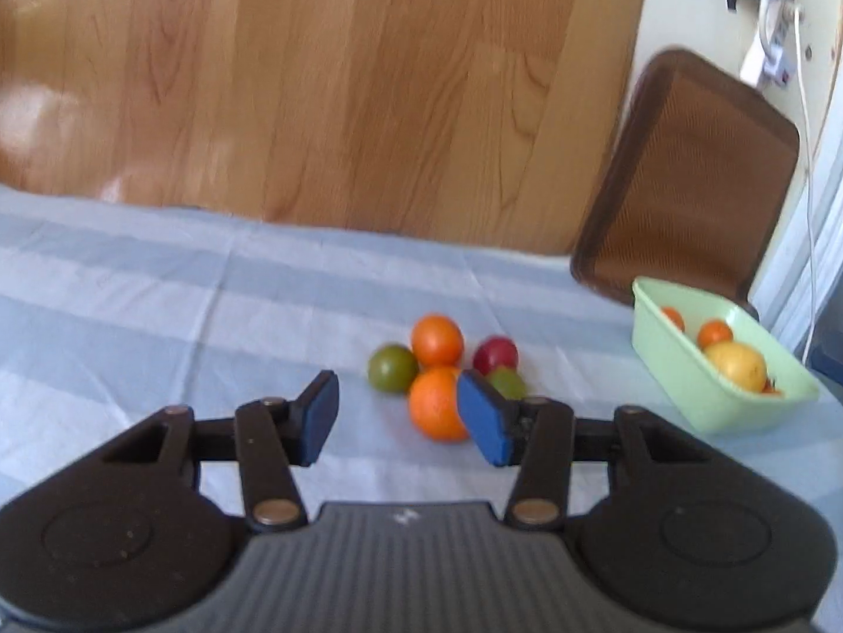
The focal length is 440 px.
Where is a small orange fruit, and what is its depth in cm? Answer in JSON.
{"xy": [432, 398], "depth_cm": 21.1}
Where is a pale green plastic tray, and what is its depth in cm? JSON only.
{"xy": [706, 398], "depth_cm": 25.0}
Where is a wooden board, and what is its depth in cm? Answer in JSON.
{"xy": [386, 52], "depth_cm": 38.2}
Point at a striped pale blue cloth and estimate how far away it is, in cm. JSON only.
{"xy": [72, 318], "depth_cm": 21.7}
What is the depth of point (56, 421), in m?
0.155
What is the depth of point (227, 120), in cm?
39.6
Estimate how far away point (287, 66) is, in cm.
37.8
